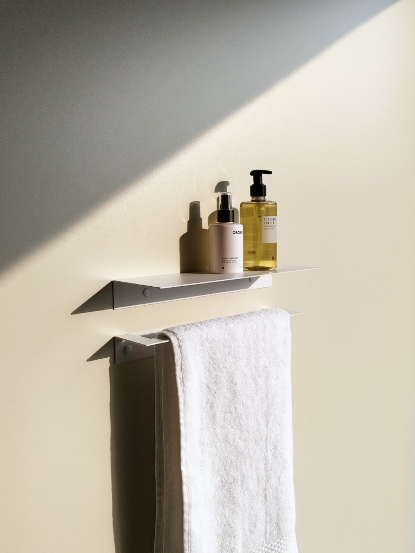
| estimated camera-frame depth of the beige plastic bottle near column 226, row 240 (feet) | 4 |
